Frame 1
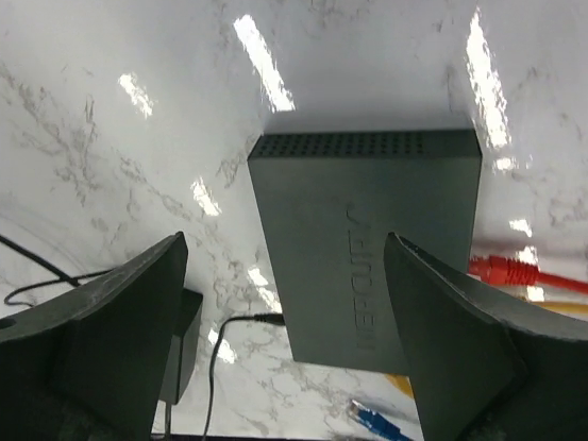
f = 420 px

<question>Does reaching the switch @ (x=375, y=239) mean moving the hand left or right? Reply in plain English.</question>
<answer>From the hand's current position, the switch @ (x=375, y=239) is to the right.</answer>
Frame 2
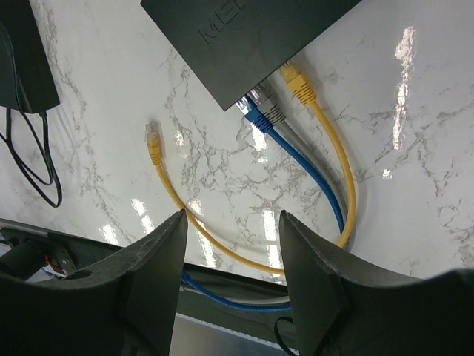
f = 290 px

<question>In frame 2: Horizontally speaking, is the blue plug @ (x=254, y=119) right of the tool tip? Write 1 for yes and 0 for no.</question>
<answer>1</answer>
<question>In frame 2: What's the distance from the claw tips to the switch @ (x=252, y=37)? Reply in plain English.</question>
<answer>Measured at the fingertips, my distance to the switch @ (x=252, y=37) is 12.3 cm.</answer>
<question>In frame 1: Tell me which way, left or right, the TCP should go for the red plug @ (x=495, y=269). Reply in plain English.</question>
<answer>The lateral correction needed for the red plug @ (x=495, y=269) is to the right.</answer>
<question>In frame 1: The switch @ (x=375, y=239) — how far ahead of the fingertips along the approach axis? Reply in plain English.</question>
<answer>In the gripper's forward direction, the gap from the tips to the switch @ (x=375, y=239) measures 2.9 cm.</answer>
